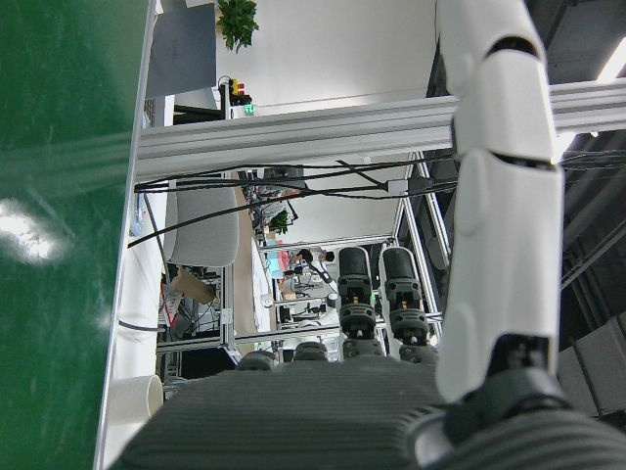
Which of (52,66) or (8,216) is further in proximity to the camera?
(52,66)

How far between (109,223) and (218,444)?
0.254 meters

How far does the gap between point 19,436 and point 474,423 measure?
0.623 ft

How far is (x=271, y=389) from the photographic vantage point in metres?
0.086

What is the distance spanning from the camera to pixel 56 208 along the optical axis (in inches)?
9.05

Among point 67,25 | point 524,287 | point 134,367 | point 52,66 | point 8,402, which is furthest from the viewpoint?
point 134,367

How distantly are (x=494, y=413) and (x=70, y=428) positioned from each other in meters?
0.223

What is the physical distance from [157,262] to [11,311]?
112.9cm

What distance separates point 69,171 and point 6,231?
69 millimetres

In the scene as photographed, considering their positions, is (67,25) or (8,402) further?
(67,25)

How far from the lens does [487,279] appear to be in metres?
0.069

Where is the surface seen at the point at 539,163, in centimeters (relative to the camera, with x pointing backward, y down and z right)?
(-7.1, -1.2, 3.5)

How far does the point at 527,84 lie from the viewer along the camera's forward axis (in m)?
0.075

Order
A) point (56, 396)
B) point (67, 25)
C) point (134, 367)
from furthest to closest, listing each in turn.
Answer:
1. point (134, 367)
2. point (67, 25)
3. point (56, 396)

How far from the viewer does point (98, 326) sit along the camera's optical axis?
26.2cm

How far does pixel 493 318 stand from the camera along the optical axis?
0.068 metres

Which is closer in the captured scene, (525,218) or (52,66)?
(525,218)

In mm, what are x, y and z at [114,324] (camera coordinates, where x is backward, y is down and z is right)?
(-287, 54, -126)

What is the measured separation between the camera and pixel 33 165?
0.214 meters

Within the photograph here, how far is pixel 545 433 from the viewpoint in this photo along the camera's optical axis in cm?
5.9

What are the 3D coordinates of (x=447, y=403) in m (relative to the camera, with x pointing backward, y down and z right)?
(-0.078, 0.029, 0.023)

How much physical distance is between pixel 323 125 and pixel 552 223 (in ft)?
1.613

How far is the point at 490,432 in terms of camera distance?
0.062 m
